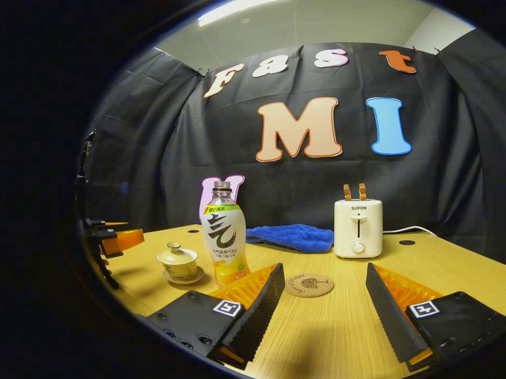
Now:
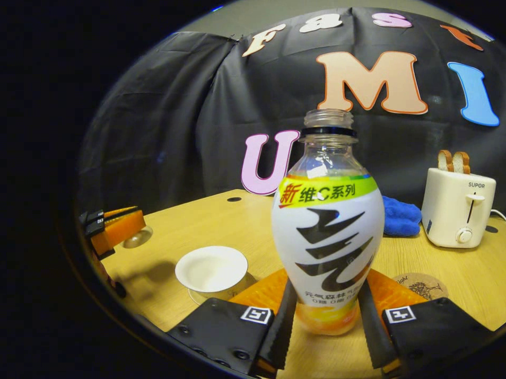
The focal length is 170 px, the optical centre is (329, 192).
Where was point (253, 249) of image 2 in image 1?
[205, 261]
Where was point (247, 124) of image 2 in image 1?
[203, 167]
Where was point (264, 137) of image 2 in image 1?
[217, 179]
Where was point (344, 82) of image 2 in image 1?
[276, 133]
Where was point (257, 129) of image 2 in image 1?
[211, 172]
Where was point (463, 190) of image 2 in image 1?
[348, 213]
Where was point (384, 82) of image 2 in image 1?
[308, 131]
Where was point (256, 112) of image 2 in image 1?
[211, 156]
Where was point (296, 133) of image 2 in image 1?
[241, 178]
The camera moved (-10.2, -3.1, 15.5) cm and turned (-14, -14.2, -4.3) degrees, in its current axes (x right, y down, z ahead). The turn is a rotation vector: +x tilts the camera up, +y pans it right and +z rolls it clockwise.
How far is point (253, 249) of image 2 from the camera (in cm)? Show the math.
In image 1: (205, 261)
Lens distortion: too large to triangulate
Depth by eye ≈ 28.7 cm
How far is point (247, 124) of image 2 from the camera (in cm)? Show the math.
In image 1: (203, 167)
Lens distortion: too large to triangulate
Depth by eye ≈ 75.6 cm
